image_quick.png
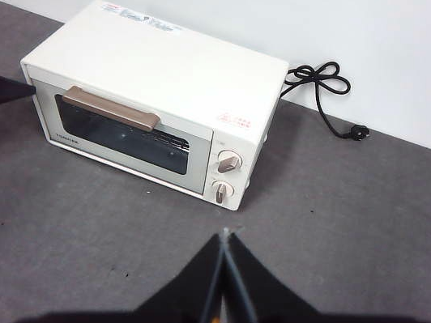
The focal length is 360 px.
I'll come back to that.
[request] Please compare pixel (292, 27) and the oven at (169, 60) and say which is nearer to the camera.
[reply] Depth-wise, of pixel (292, 27) and the oven at (169, 60), the nearer is the oven at (169, 60).
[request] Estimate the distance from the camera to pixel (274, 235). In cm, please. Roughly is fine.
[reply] The camera depth at pixel (274, 235) is 64 cm.
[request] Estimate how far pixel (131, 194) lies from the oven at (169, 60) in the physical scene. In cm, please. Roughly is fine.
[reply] The distance separating the oven at (169, 60) and pixel (131, 194) is roughly 24 cm.
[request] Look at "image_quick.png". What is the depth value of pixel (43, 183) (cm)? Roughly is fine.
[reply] Pixel (43, 183) has a depth from the camera of 64 cm.
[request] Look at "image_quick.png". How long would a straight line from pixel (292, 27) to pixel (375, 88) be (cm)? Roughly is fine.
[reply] Straight-line distance, pixel (292, 27) to pixel (375, 88): 23 cm.
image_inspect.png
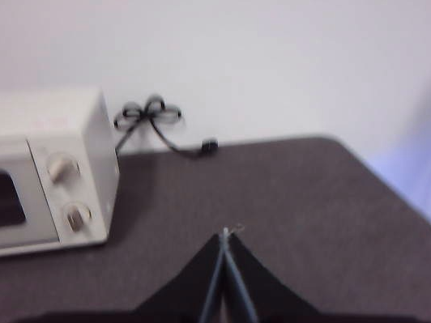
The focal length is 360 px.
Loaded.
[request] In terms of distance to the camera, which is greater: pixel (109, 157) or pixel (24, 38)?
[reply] Of pixel (109, 157) and pixel (24, 38), the camera is farther from pixel (24, 38).
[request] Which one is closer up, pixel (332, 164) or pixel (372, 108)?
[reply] When pixel (332, 164) and pixel (372, 108) are compared by distance to the camera, the closer is pixel (332, 164).
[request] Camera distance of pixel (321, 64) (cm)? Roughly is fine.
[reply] From the viewpoint of this photo, pixel (321, 64) is 85 cm away.
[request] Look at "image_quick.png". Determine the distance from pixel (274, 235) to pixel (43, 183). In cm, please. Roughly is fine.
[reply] The segment joining pixel (274, 235) and pixel (43, 183) has a length of 41 cm.
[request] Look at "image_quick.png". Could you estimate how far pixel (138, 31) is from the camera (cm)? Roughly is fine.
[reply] Relative to the camera, pixel (138, 31) sits at a depth of 62 cm.
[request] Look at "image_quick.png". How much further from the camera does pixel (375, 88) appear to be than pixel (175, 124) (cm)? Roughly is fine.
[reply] Along the optical axis, pixel (375, 88) is offset behind pixel (175, 124) by 27 cm.
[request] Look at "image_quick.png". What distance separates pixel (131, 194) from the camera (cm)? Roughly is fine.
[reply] The image puts pixel (131, 194) at a depth of 65 cm.
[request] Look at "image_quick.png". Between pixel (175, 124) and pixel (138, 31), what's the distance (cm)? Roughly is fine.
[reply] In the real scene, pixel (175, 124) and pixel (138, 31) are separated by 21 cm, point to point.
